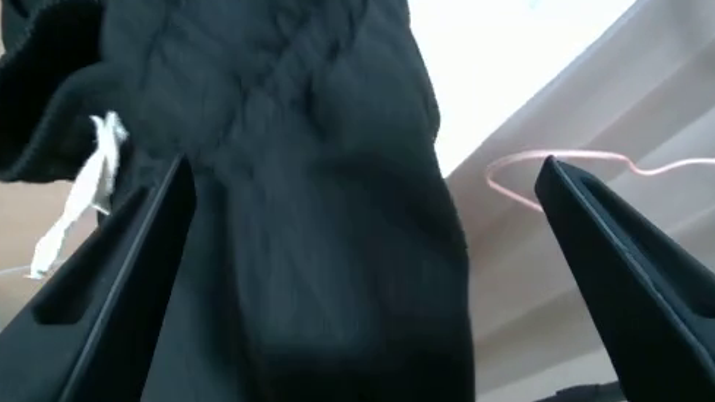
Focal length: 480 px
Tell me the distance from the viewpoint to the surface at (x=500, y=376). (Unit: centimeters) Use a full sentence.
The depth of the surface at (x=500, y=376) is 92.4 cm.
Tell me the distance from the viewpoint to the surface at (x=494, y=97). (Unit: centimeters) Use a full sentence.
The depth of the surface at (x=494, y=97) is 109.3 cm.
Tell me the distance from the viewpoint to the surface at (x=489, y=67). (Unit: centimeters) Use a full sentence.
The depth of the surface at (x=489, y=67) is 111.2 cm.
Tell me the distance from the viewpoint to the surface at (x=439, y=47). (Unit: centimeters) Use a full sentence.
The depth of the surface at (x=439, y=47) is 123.4 cm.
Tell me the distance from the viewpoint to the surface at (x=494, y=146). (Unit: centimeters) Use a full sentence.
The depth of the surface at (x=494, y=146) is 91.2 cm.
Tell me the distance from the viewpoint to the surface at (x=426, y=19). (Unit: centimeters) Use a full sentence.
The depth of the surface at (x=426, y=19) is 126.3 cm.
